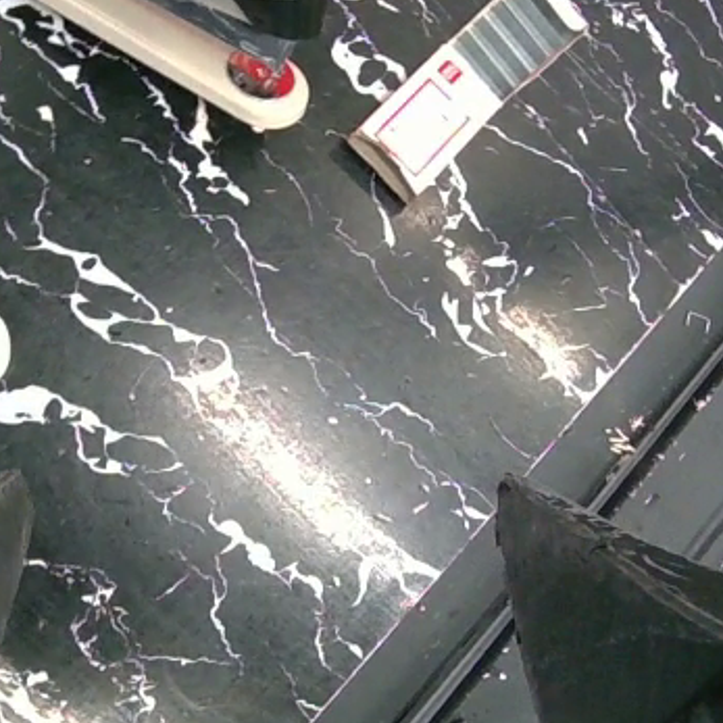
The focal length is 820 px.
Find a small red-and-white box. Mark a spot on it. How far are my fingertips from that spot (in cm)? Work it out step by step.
Where the fingertips would meet: pixel (257, 498), depth ≈ 14.9 cm
Small red-and-white box: pixel (428, 119), depth ≈ 36.3 cm
Ahead = object depth − fingertip depth = 36.3 − 14.9 = 21.4 cm
Right of the fingertips ≈ 7.4 cm
Down from the fingertips ≈ -14.2 cm
Total distance = √(ahead² + right² + down²) = √(21.4² + 7.4² + (-14.2)²) = 26.7 cm
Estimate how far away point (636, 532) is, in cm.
37.8
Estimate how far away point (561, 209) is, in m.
0.39
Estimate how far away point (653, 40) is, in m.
0.41
